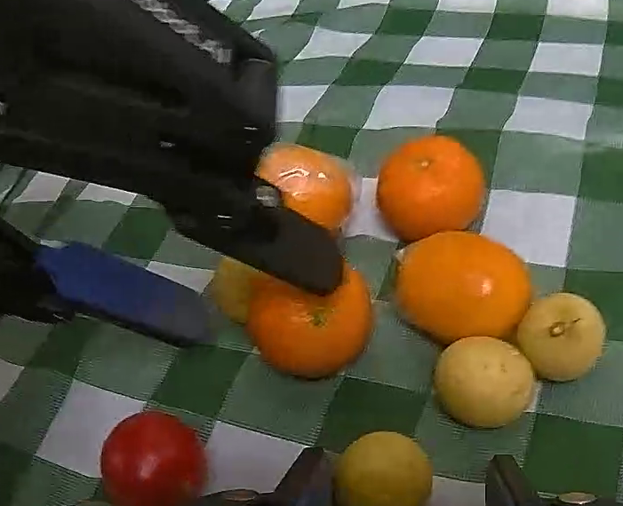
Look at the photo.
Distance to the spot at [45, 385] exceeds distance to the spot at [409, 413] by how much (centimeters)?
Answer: ~3.7 cm.
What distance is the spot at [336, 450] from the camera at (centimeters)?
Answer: ~19.2 cm.
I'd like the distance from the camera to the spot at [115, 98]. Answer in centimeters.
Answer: ~10.7 cm.
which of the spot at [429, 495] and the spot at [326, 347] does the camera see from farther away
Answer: The spot at [326, 347].
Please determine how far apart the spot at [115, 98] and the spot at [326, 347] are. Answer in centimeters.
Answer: ~11.1 cm.
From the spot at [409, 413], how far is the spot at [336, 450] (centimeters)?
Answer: ~2.5 cm.
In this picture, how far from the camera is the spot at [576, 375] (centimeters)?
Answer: ~18.3 cm.
